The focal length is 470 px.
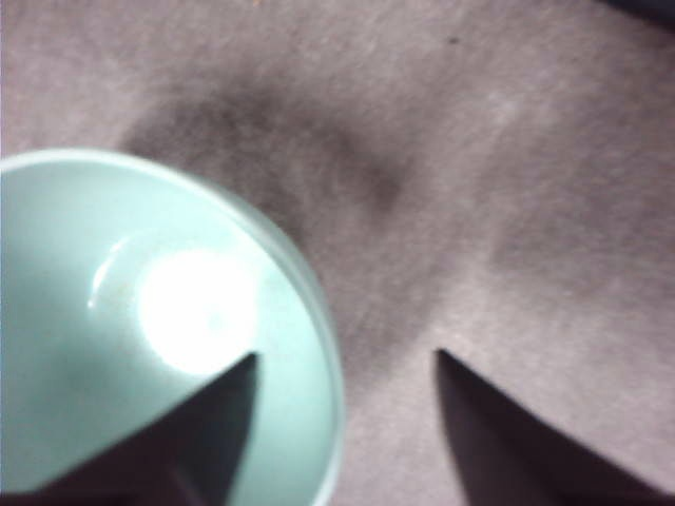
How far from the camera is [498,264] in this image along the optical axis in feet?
0.501

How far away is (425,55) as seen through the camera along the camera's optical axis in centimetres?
14.1

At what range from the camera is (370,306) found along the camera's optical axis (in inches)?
6.37

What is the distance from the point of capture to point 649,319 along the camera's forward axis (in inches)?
5.93

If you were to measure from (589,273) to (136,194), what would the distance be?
13.5cm

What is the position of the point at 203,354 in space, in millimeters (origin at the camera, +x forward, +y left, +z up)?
(171, 51, -37)

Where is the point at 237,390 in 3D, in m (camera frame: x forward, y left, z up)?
(0.102, 0.023, -0.030)

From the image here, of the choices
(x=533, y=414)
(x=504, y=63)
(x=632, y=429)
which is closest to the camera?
(x=533, y=414)

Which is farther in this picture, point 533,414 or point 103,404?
point 103,404

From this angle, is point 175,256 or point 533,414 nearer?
point 533,414

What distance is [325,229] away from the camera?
0.158 m

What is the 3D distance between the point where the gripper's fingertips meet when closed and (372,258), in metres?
0.045

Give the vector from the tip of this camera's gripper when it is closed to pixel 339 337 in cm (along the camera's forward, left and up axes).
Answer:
(4.3, 0.3, -0.1)

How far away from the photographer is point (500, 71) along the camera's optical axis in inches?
5.48

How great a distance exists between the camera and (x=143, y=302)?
168 millimetres

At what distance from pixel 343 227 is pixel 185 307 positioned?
0.063m

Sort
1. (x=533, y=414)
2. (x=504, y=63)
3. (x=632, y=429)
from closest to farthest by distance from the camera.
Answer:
(x=533, y=414), (x=504, y=63), (x=632, y=429)

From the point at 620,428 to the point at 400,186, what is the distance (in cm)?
11.0

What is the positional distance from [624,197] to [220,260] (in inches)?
4.89

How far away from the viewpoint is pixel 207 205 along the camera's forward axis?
13.0 centimetres

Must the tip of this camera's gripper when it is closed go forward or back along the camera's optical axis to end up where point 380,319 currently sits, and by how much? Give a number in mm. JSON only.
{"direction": "forward", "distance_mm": 39}

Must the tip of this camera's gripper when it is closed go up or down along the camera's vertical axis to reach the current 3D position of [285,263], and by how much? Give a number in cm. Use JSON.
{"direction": "up", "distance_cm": 2.7}

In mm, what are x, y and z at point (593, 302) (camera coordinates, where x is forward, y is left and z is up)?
(152, -78, -16)

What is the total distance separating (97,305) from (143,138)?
0.060 meters

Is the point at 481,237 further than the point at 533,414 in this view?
Yes

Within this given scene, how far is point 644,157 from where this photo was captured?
0.458 feet

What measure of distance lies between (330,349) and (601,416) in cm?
10.8
